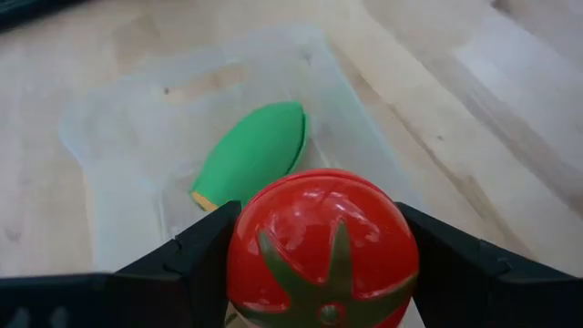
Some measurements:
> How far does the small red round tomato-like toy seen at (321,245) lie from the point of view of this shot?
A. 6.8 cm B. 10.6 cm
A
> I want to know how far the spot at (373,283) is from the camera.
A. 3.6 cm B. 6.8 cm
B
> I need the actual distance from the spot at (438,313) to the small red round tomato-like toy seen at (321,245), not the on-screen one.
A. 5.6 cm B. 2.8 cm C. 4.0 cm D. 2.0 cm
C
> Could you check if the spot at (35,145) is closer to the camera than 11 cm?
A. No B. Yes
A
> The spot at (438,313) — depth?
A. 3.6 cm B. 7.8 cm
B
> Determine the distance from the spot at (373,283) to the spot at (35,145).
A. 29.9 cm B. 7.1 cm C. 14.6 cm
A
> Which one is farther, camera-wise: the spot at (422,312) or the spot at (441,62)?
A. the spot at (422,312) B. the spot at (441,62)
B
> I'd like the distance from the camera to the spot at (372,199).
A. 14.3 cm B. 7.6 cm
B
